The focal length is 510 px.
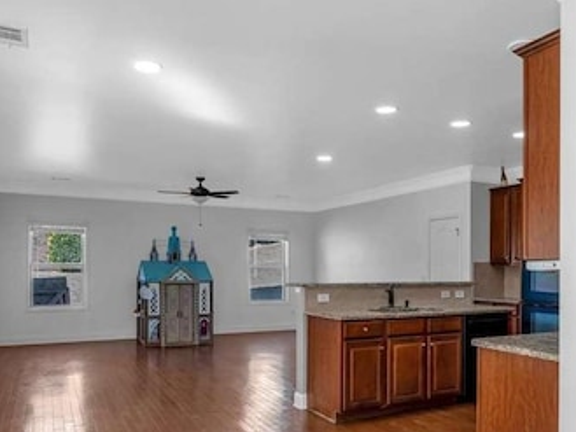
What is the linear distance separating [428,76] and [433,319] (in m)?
2.12

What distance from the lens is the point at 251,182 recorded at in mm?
8515

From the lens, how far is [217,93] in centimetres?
429

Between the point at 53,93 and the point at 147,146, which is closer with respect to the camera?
the point at 53,93

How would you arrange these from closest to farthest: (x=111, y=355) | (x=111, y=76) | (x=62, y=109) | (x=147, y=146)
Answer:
1. (x=111, y=76)
2. (x=62, y=109)
3. (x=147, y=146)
4. (x=111, y=355)

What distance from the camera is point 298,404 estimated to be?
457 centimetres

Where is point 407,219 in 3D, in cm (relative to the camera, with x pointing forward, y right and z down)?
(813, 189, 8)

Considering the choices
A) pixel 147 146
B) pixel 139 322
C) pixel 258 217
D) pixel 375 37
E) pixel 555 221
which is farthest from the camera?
pixel 258 217

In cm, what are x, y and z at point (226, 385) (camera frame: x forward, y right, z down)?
(546, -67, 187)

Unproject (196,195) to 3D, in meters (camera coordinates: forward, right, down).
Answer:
(7.26, -1.26, -0.26)

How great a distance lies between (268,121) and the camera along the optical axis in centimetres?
508

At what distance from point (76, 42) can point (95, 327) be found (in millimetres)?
6657

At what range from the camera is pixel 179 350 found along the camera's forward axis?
26.1 ft

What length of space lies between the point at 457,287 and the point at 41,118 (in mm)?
4608

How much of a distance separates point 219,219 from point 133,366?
398cm

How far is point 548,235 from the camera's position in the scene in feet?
7.93

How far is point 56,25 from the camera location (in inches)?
123

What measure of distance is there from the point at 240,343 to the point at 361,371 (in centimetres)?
468

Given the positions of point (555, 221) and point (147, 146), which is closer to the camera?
point (555, 221)

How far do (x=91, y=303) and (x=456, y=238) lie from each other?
6.16 m

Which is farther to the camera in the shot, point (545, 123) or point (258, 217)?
point (258, 217)

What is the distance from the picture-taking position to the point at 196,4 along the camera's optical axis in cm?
289

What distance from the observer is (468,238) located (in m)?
6.83
